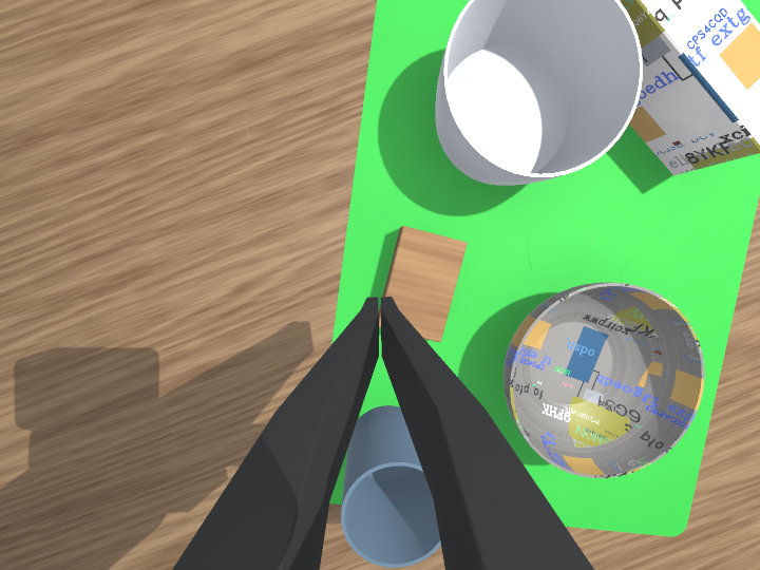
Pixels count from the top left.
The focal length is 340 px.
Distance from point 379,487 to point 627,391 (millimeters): 179
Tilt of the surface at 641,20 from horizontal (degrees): 90
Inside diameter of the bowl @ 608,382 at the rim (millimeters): 113
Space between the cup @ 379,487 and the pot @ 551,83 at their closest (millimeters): 152
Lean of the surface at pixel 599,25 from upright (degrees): 5
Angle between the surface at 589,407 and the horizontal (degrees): 27
